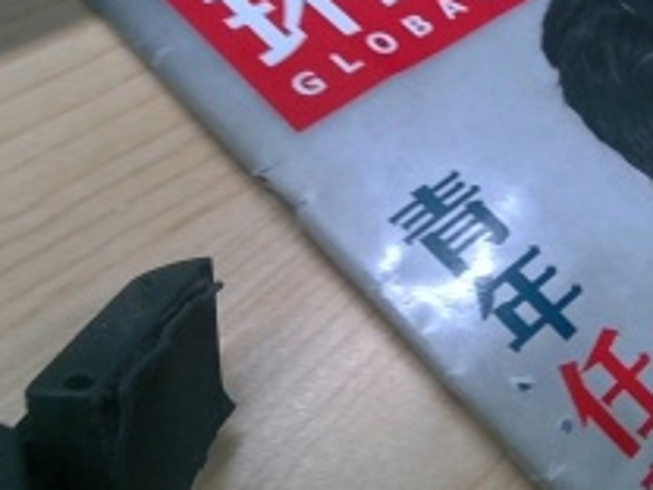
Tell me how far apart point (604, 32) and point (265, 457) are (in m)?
0.117

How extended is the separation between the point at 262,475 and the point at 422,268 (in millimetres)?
43

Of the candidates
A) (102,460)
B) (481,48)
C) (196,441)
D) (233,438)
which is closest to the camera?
(102,460)

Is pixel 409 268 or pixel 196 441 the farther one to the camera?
pixel 409 268

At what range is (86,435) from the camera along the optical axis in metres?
0.062

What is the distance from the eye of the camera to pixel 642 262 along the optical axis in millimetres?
120

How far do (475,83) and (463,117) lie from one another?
1.0cm

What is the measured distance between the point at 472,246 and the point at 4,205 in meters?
0.083

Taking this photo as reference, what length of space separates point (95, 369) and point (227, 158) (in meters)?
0.071

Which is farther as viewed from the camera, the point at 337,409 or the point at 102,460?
the point at 337,409

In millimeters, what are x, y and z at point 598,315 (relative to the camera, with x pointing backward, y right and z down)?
(-114, 47, 12)

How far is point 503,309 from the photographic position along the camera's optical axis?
0.113m

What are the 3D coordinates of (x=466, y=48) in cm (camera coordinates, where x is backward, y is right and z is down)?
(-14.3, 3.0, -4.2)

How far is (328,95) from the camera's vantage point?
13.4cm

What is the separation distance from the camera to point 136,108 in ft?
0.449

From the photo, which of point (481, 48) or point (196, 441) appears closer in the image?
point (196, 441)

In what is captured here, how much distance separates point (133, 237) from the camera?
0.123 metres

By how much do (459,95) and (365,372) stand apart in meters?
0.060

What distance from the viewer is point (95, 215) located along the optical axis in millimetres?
124

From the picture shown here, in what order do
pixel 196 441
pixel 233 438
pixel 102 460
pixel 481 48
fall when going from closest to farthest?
pixel 102 460 → pixel 196 441 → pixel 233 438 → pixel 481 48

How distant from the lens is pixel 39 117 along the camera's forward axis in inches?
5.30

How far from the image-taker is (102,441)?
0.062 m

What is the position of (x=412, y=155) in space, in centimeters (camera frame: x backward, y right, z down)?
(-12.8, 1.6, -1.7)
